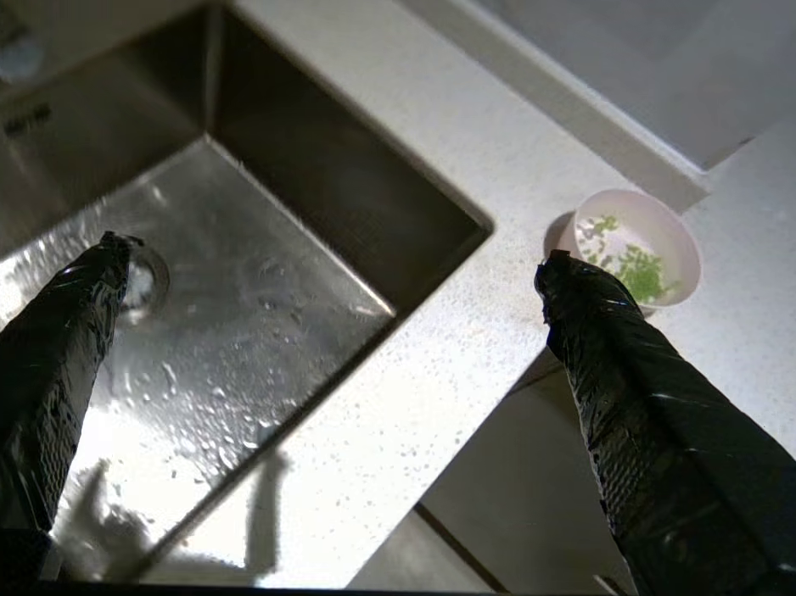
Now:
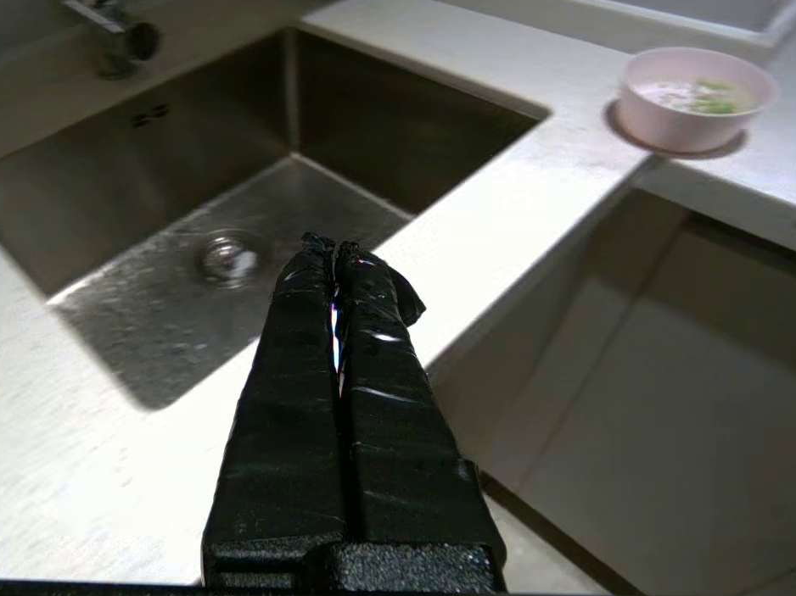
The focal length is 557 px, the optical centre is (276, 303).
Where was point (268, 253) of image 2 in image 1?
[166, 279]
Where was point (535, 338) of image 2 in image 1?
hidden
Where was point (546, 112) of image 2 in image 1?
[491, 225]
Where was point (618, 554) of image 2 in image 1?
[453, 518]
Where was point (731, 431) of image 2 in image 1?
[567, 488]
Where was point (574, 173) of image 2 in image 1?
[502, 331]
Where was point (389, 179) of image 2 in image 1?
[310, 199]
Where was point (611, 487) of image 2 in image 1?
[461, 482]
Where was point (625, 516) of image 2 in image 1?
[467, 501]
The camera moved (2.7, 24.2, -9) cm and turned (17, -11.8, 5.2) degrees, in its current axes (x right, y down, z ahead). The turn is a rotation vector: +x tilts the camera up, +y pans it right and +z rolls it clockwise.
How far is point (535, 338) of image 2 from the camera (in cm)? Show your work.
Match in image 1: hidden, so can't triangulate
Estimated depth: about 72.6 cm
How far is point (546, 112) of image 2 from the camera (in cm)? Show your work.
Match in image 1: (491, 225)
Lens distortion: small
Corrected for the turn = (491, 225) rotated by (-17, 11.8, -5.2) degrees = (635, 365)
Parallax in y = 365 - 112 = 253 px
Pixels from centre = 365 - 303 = 62 px
Depth = (focal length * move down - pixels from centre * move ahead) / parallax = (557 * 24.2 - 62 * (-9)) / 253 = (13479.4 - (-558)) / 253 = 14037.4 / 253 = 55.5 cm
